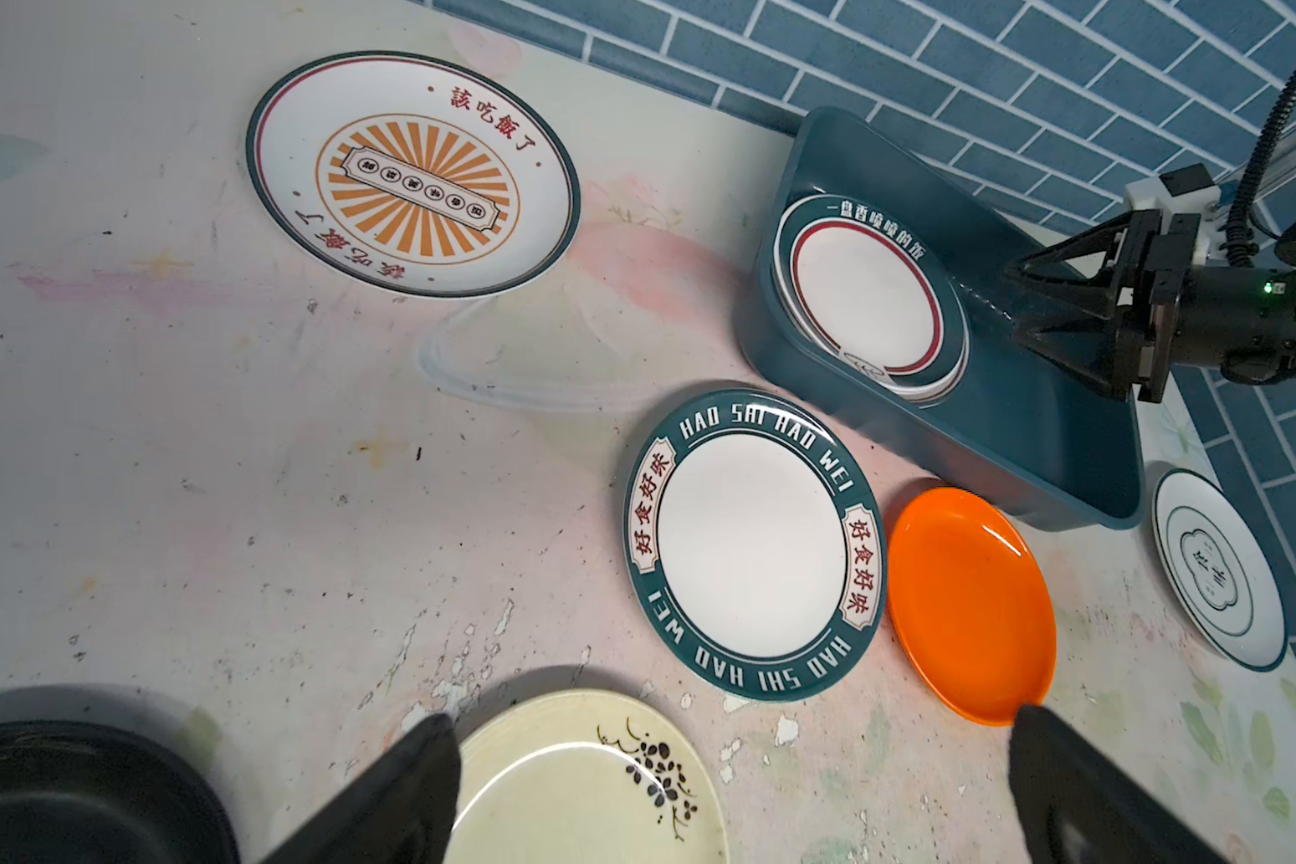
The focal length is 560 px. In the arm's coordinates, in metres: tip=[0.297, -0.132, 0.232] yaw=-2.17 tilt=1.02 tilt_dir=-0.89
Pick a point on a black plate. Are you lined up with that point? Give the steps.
Black plate: at (115, 816)
Going straight down, the gripper lands at: (531, 737)
Offset right in the image ≈ -0.142 m
Offset up in the image ≈ -0.023 m
Image right, in the arm's axes = (cos(yaw), sin(yaw)) = (cos(-2.17), sin(-2.17)) = (-0.564, -0.826)
Image up, in the arm's axes = (-sin(yaw), cos(yaw)) = (0.826, -0.564)
Move = offset right · image right + offset up · image up = -0.142 · (-0.564, -0.826) + (-0.023) · (0.826, -0.564) = (0.061, 0.130) m
New position = tip + move = (0.297, -0.132) + (0.061, 0.130) = (0.358, -0.002) m
Length of the move = √(0.061² + 0.130²) = 0.144 m
Lined up (within 0.02 m)? 0.144 ≥ 0.02, so no
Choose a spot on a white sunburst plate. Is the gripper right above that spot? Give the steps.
White sunburst plate: at (411, 171)
Going straight down, the gripper lands at: (531, 737)
Offset right in the image ≈ -0.121 m
Offset up in the image ≈ 0.299 m
Image right, in the arm's axes = (cos(yaw), sin(yaw)) = (cos(-2.17), sin(-2.17)) = (-0.564, -0.826)
Image up, in the arm's axes = (-sin(yaw), cos(yaw)) = (0.826, -0.564)
Move = offset right · image right + offset up · image up = -0.121 · (-0.564, -0.826) + 0.299 · (0.826, -0.564) = (0.315, -0.069) m
New position = tip + move = (0.297, -0.132) + (0.315, -0.069) = (0.612, -0.201) m
Length of the move = √(0.315² + (-0.069)²) = 0.322 m
Lined up (within 0.02 m)? 0.322 ≥ 0.02, so no
